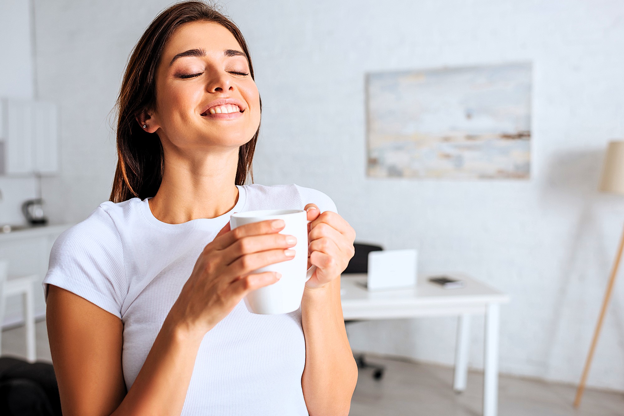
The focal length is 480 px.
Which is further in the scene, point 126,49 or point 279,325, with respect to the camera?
point 126,49

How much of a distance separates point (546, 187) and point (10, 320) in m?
4.88

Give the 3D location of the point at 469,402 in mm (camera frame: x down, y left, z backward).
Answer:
(1247, -1007, -3086)

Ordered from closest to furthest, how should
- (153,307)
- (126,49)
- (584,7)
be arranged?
(153,307) → (584,7) → (126,49)

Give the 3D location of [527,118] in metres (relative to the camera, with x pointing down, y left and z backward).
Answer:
(-0.62, -1.50, -3.35)

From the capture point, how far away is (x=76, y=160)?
5094 mm

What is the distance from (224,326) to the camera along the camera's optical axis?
33.3 inches

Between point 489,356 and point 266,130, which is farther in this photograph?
point 266,130

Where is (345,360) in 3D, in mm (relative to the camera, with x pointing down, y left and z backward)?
(298, -66, -939)

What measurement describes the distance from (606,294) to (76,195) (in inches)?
192

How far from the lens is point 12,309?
4641 millimetres

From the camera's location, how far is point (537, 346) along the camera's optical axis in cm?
345

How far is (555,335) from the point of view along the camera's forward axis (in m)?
3.40

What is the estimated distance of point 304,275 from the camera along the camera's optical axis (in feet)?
2.19

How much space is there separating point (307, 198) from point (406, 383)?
2.73 metres

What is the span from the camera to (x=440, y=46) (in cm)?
356

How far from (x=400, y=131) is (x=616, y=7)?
1583mm

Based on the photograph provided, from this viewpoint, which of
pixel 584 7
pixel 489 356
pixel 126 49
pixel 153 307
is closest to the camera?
pixel 153 307

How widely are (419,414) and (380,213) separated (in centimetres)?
152

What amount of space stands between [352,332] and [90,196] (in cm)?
308

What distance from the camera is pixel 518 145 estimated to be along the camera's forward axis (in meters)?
3.39

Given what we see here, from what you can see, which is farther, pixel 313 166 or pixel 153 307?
pixel 313 166

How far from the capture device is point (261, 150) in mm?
4172
